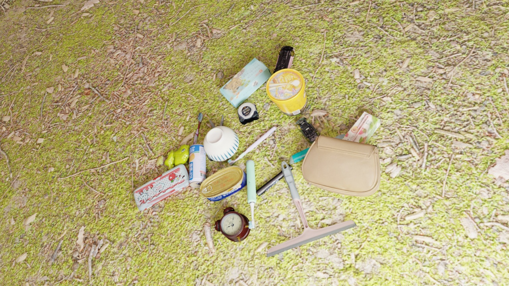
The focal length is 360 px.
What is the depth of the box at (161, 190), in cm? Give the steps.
Opposite edges: (135, 201), (188, 172)
Physical span across the view ≈ 19.7 cm
Apparent span = √((188 − 135)² + (201 − 172)²) = 60 px
Distance from the camera = focal length × physical span ÷ apparent span = 360 × 19.7 ÷ 60 = 118.2 cm
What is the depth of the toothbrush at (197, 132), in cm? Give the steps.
Opposite edges: (201, 112), (193, 145)
Physical span across the view ≈ 11.7 cm
Apparent span = √((201 − 193)² + (145 − 112)²) = 34 px
Distance from the camera = focal length × physical span ÷ apparent span = 360 × 11.7 ÷ 34 = 123.9 cm
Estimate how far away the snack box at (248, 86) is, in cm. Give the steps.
Opposite edges: (226, 99), (264, 65)
Physical span across the view ≈ 17.8 cm
Apparent span = √((264 − 226)² + (99 − 65)²) = 51 px
Distance from the camera = focal length × physical span ÷ apparent span = 360 × 17.8 ÷ 51 = 125.6 cm
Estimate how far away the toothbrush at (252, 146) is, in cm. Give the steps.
Opposite edges: (228, 163), (276, 128)
Physical span across the view ≈ 19.0 cm
Apparent span = √((276 − 228)² + (163 − 128)²) = 59 px
Distance from the camera = focal length × physical span ÷ apparent span = 360 × 19.0 ÷ 59 = 115.9 cm
